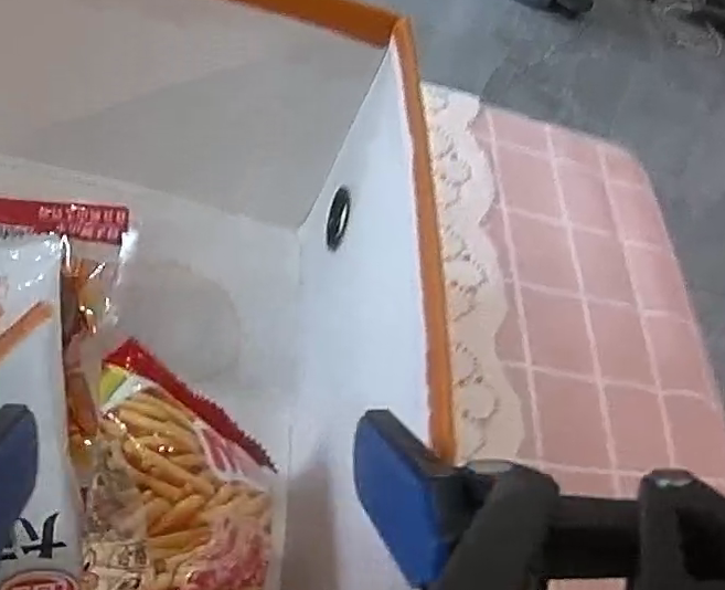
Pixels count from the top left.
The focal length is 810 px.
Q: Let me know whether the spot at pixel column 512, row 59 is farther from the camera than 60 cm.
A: Yes
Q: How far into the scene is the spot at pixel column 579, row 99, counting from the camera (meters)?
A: 1.308 m
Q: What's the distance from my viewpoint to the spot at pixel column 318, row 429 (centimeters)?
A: 26.5 cm
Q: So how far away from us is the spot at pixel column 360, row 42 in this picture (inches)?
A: 10.6 in
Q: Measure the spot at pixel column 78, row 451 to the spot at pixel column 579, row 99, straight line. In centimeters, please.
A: 121.3 cm
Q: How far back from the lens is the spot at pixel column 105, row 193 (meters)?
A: 0.313 m
